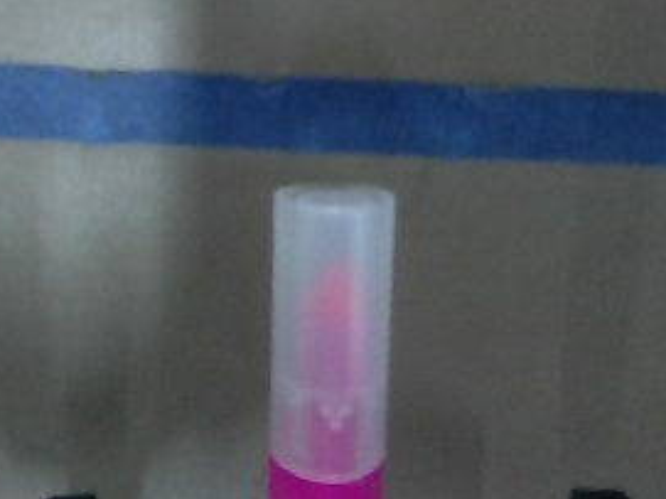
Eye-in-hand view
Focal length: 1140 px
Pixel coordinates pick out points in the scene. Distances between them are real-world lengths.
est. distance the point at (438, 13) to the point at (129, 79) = 4.2cm.
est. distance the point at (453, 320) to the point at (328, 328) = 1.9cm.
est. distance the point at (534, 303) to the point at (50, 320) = 6.6cm.
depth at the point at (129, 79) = 14.8cm.
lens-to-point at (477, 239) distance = 15.7cm.
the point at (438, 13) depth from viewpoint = 14.8cm.
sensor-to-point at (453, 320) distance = 16.0cm.
